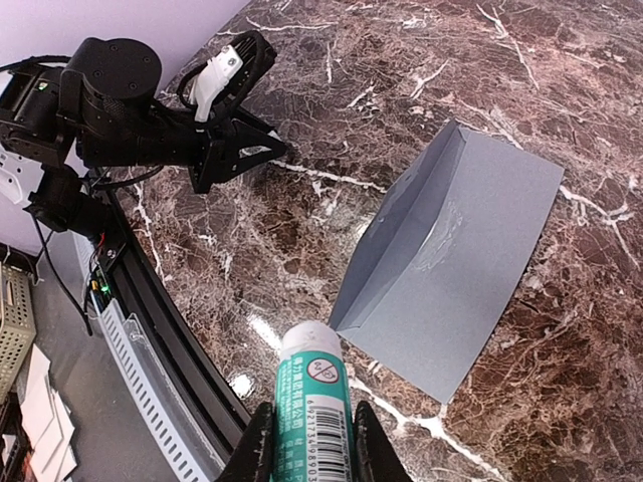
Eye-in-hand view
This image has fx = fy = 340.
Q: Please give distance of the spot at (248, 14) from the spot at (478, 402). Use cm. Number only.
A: 70.3
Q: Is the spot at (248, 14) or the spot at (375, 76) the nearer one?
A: spot at (375, 76)
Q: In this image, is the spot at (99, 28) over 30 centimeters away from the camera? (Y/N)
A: Y
